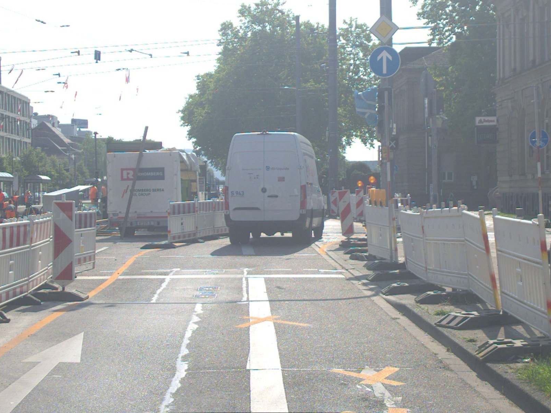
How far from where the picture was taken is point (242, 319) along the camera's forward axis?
42.1 ft

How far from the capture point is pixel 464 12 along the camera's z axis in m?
80.2

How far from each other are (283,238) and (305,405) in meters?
21.7

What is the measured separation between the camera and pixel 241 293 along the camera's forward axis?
51.9 ft

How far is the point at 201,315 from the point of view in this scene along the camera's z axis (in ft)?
43.3

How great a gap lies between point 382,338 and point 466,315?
83cm

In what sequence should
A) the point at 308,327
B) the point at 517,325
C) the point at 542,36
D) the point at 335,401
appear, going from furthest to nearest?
the point at 542,36 > the point at 308,327 > the point at 517,325 > the point at 335,401

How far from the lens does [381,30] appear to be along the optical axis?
22250 mm

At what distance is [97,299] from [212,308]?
182cm

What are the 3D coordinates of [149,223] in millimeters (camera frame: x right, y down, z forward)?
(-3584, 472, 33425)

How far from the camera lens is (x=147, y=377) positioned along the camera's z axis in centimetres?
922

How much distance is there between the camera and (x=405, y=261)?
786 inches

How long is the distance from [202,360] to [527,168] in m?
42.6

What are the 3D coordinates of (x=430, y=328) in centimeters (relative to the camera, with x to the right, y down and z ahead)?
(161, 125, 1226)

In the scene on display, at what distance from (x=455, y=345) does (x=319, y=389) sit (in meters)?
2.45

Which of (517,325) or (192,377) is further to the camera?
(517,325)

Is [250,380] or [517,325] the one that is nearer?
[250,380]

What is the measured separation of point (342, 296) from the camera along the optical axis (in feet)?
50.7

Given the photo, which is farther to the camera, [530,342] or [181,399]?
[530,342]

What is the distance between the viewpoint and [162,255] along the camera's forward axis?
23498 mm

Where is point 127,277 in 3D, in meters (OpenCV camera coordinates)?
(-2.32, 1.11, 18.40)

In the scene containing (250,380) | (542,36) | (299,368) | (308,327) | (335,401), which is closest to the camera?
(335,401)

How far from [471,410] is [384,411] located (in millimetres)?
599
